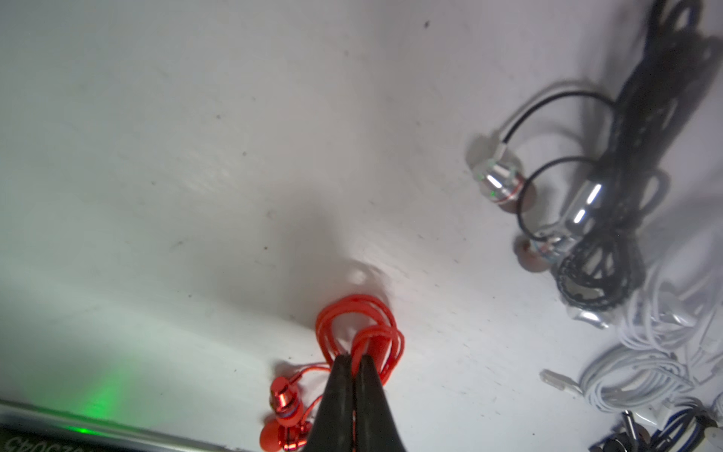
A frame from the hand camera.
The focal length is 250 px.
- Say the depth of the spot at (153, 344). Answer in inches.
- 3.6 in.
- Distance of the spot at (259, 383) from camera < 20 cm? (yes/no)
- Yes.
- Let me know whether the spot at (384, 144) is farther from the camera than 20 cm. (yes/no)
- No.
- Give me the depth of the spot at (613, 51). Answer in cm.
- 7.4 cm.
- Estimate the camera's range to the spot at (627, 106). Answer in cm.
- 7.4 cm.
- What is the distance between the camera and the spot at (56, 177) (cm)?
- 6.6 cm.
